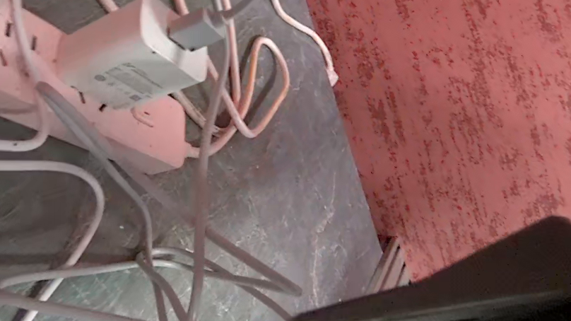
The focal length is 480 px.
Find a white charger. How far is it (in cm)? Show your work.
Position in the image: (121, 60)
Endpoints: (108, 14), (151, 98)
Apparent size = sqrt((151 - 108)^2 + (98 - 14)^2) = 94 px
True size ≈ 4.4 cm
Depth = focal length * true size / apparent size = 480 * 4.4 / 94 = 22.5 cm
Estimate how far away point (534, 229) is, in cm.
13.0
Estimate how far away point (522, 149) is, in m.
0.65
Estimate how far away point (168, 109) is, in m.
0.31
